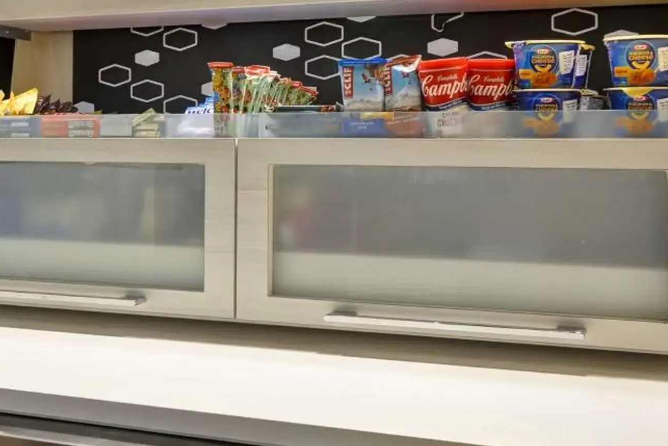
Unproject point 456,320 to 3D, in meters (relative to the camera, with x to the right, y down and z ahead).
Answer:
(0.19, 0.15, 1.50)

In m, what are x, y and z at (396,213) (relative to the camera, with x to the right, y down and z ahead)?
(0.10, -0.02, 1.56)

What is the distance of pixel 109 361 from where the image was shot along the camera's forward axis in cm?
149

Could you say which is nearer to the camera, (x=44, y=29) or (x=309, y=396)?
(x=309, y=396)

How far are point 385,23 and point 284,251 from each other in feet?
1.61

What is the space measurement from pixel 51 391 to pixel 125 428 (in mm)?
123

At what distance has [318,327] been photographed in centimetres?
160

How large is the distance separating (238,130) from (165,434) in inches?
23.1

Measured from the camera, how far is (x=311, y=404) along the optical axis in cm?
124

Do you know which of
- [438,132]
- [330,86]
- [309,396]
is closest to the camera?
[309,396]

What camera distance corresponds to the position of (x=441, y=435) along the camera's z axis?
1109mm

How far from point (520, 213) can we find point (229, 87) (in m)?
0.55

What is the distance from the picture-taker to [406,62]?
60.4 inches

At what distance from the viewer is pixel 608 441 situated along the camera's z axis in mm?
1095

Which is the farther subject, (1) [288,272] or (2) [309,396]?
(1) [288,272]

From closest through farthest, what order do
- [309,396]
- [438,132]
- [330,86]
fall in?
[309,396], [438,132], [330,86]

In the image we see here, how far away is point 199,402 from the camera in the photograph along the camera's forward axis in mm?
1244

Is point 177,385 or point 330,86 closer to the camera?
point 177,385

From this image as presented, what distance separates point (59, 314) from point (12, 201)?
0.24 meters

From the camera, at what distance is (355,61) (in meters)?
1.57

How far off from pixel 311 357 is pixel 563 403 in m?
0.43

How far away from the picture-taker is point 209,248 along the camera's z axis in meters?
1.63

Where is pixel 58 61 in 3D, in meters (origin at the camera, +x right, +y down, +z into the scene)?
(-0.59, -0.35, 2.03)
